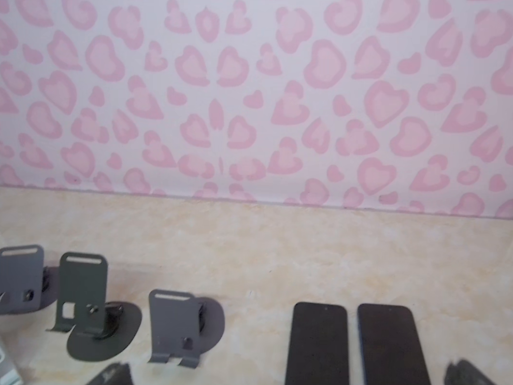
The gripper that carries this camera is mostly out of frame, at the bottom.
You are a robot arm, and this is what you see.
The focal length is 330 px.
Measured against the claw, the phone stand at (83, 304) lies left.
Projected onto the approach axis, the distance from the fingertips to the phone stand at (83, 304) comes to 214 millimetres.
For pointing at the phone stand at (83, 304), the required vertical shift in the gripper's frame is down.
